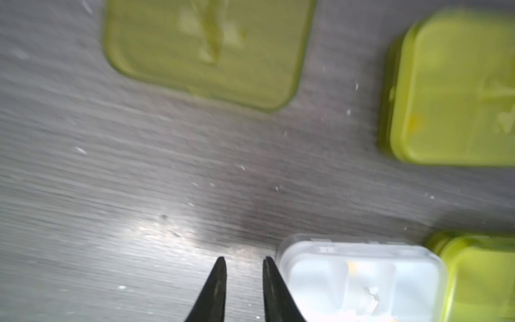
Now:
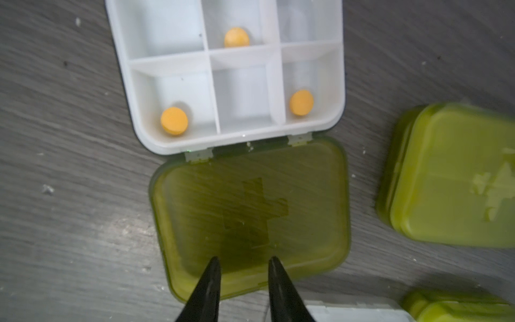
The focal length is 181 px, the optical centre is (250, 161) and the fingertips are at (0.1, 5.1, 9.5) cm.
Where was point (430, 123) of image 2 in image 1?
[417, 39]
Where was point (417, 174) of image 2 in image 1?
[411, 96]
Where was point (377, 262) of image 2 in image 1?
[388, 201]
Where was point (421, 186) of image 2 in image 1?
[419, 108]
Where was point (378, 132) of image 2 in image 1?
[369, 64]
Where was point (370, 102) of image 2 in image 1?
[356, 34]
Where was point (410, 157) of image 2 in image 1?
[403, 81]
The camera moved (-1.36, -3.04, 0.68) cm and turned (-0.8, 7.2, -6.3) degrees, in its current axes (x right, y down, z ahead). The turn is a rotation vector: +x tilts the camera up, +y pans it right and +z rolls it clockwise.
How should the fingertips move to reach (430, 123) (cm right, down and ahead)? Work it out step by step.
Same point in image 1: (417, 39)
Lens distortion: small
Without the rotation = (417, 39) rotated by (0.8, -7.2, 6.3) degrees = (391, 64)
Disparity in y = 64 - 123 = -59 px
Pixels from centre = 64 - 161 = -97 px
Depth = (focal length · move down - pixels from centre · move ahead) / disparity = (181 · (-3.04) - (-97) · 0.68) / (-59) = (-550.24 - (-65.96)) / (-59) = -484.28 / (-59) = 8.2 cm
Right of the camera = (x - centre x) · depth / focal length = (430 - 250) · 8.2 / 181 = 8.2 cm
Down from the camera = (y - centre y) · depth / focal length = (123 - 161) · 8.2 / 181 = -1.7 cm
Offset = (right, down, depth) - fingertips = (8.2, -1.7, 8.2) - (0.1, 5.1, 9.5) = (8.1, -6.8, -1.3) cm
Would closing now pinch that exact spot? no
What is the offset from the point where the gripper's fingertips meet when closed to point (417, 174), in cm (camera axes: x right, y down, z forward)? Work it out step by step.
Same point in image 1: (411, 96)
Lens distortion: small, but non-square pixels can throw off triangulation
Estimated depth ≈ 9.5 cm
Right of the camera = (x - centre x) · depth / focal length = (417 - 250) · 9.5 / 181 = 8.8 cm
Down from the camera = (y - centre y) · depth / focal length = (174 - 161) · 9.5 / 181 = 0.7 cm
Offset = (right, down, depth) - fingertips = (8.8, 0.7, 9.5) - (0.1, 5.1, 9.5) = (8.7, -4.4, 0.0) cm
Would closing now pinch that exact spot? no
